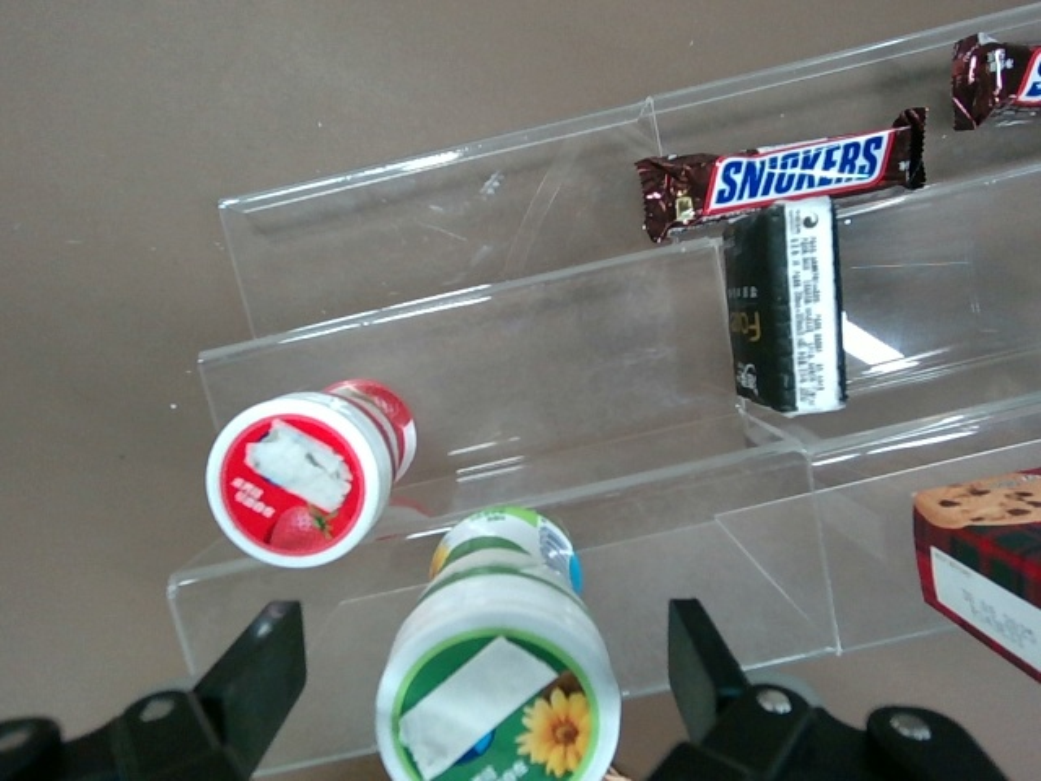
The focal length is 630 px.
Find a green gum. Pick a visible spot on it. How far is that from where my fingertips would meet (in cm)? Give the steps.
Where the fingertips would meet: at (488, 607), depth ≈ 15.5 cm
Green gum: at (500, 669), depth ≈ 13.5 cm
Forward = object depth - fingertip depth = 13.5 - 15.5 = -2.0 cm
Right of the fingertips ≈ 0.4 cm
Down from the fingertips ≈ 0.7 cm
Total distance = √(forward² + right² + down²) = √((-2.0)² + 0.4² + 0.7²) = 2.2 cm
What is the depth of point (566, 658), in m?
0.135
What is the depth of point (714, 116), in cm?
34.9
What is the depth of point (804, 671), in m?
0.385
